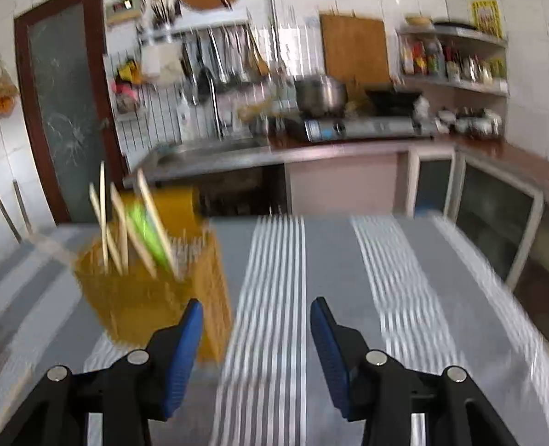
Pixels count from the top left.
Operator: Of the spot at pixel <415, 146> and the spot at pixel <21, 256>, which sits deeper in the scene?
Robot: the spot at pixel <415, 146>
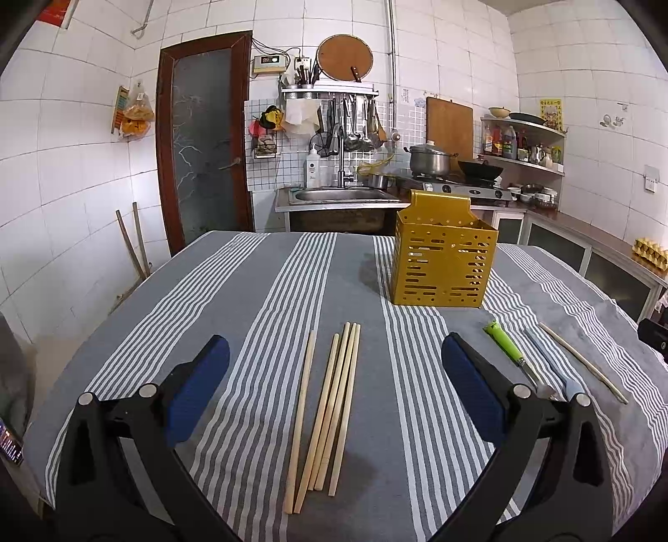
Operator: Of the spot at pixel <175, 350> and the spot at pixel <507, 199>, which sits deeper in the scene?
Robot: the spot at pixel <507, 199>
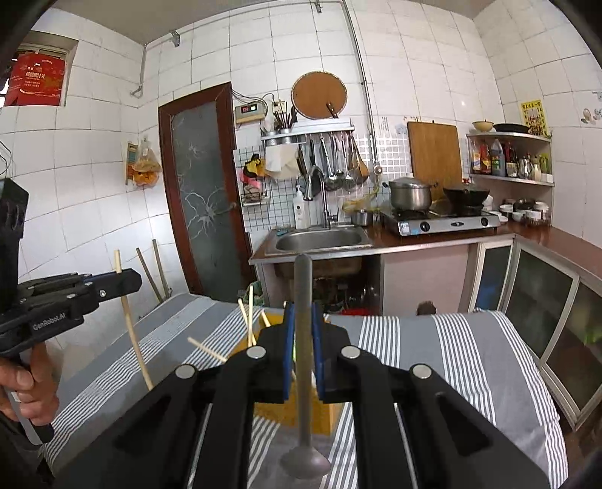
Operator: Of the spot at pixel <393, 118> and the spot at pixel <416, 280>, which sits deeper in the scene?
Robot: the spot at pixel <393, 118>
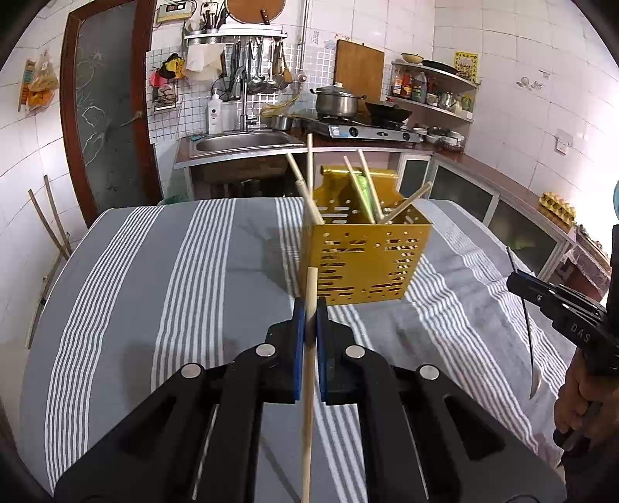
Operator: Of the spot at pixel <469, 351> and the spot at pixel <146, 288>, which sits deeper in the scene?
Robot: the spot at pixel <146, 288>
